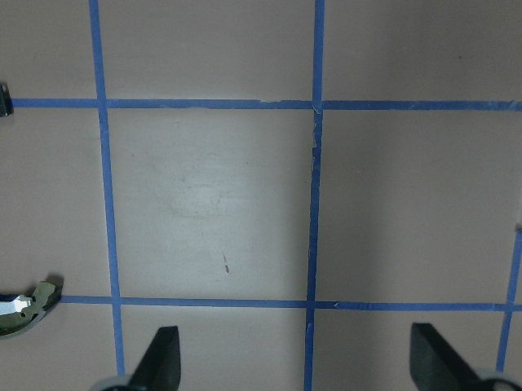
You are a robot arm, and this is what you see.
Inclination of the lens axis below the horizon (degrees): 78 degrees
